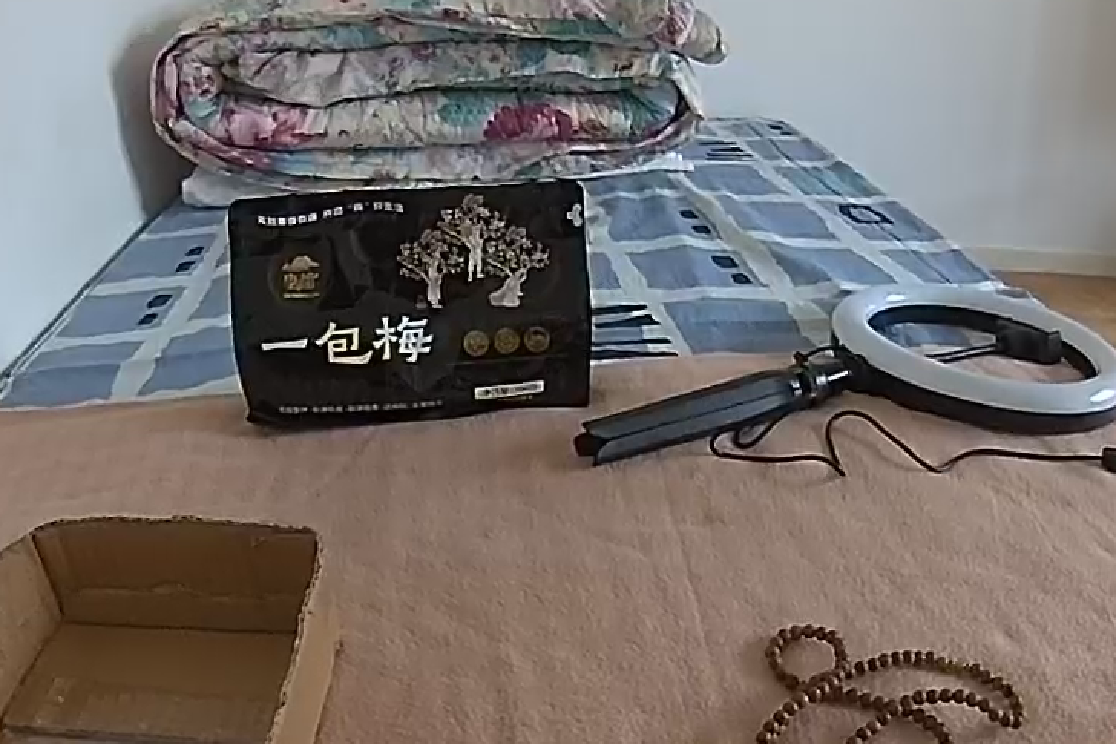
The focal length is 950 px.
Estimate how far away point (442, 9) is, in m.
1.05
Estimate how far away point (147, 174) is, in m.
1.18
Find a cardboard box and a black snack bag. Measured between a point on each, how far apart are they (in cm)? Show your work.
Cardboard box: at (169, 646), depth ≈ 43.9 cm
Black snack bag: at (433, 299), depth ≈ 60.5 cm
Offset across the image ≈ 23.3 cm
Depth offset = 60.5 − 43.9 = 16.6 cm
Straight-line distance = √(offset across the image² + depth offset²) = √(23.3² + 16.6²) = 28.6 cm
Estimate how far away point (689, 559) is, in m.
0.50
